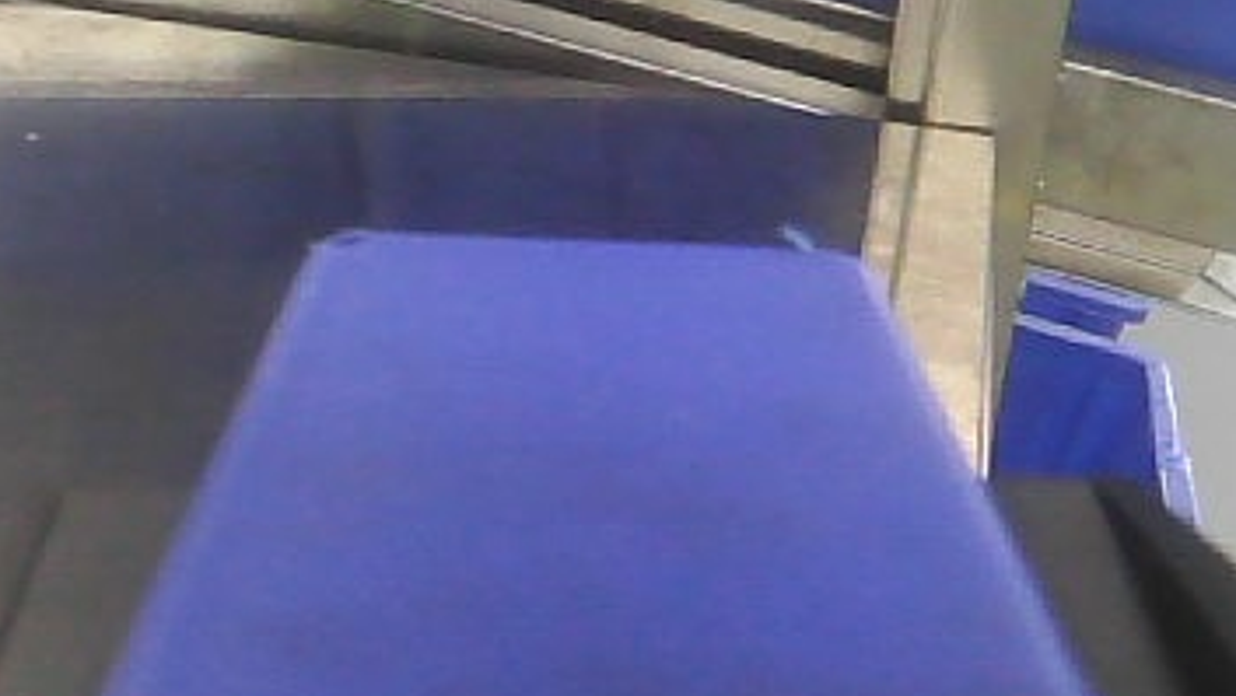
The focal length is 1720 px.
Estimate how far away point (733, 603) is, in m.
0.079
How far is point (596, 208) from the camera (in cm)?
60.2
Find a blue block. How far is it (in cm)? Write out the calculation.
Pixel: (596, 662)
Endpoints: (138, 633), (1052, 633)
Apparent size = 1052 - 138 = 914 px
True size ≈ 4.0 cm
Depth = focal length * true size / apparent size = 1720 * 4.0 / 914 = 7.5 cm
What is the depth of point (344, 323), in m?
0.107
